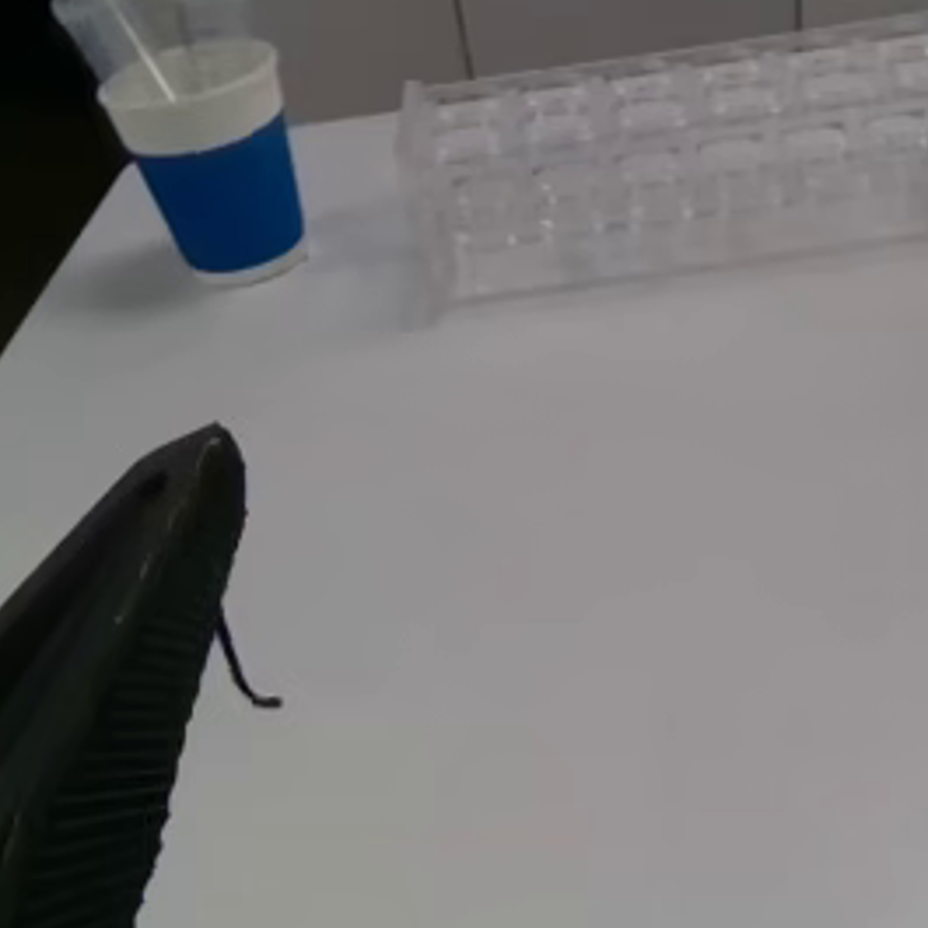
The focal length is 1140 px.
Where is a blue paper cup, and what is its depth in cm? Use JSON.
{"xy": [204, 127], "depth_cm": 47.4}
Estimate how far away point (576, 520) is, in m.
0.371
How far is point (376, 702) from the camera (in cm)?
32.6
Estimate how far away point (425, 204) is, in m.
0.458
